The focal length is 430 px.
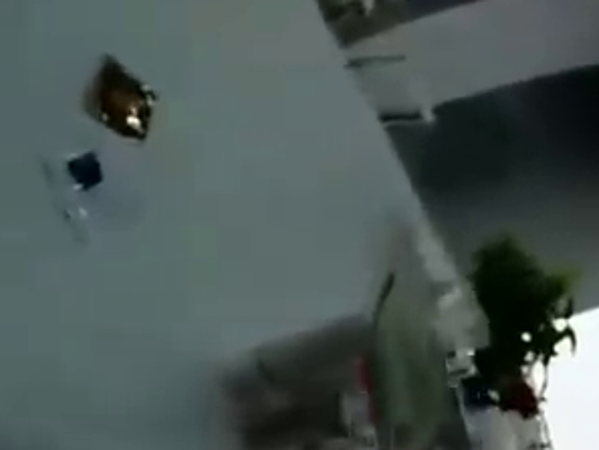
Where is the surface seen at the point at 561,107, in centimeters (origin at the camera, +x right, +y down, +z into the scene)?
(204.4, -110.4, 300.7)

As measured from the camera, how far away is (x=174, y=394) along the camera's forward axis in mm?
255

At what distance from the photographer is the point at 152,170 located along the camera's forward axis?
324mm

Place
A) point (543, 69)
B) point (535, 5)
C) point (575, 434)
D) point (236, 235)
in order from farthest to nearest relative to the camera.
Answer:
1. point (543, 69)
2. point (535, 5)
3. point (575, 434)
4. point (236, 235)

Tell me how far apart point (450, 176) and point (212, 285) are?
3087 mm

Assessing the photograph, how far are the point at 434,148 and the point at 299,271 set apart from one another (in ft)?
10.403

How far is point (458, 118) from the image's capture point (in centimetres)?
344.2

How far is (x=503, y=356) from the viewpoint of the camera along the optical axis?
0.932m

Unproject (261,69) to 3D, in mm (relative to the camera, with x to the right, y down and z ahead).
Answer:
(-69, -220, 584)

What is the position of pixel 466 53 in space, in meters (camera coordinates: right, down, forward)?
(0.998, -1.208, 2.581)

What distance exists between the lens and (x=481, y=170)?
3.030 metres

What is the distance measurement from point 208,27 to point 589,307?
2.497 meters

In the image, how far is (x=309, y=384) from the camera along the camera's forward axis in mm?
285

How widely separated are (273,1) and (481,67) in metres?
2.394

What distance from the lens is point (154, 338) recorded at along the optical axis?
0.262m

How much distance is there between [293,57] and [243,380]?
582 mm

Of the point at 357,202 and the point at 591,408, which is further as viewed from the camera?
the point at 591,408

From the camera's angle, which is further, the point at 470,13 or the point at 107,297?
the point at 470,13

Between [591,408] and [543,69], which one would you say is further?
[543,69]

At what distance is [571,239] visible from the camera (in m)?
2.359

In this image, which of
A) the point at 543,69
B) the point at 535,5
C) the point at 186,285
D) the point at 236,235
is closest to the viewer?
the point at 186,285

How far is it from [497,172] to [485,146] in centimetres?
30.2

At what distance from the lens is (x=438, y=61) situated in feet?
8.736
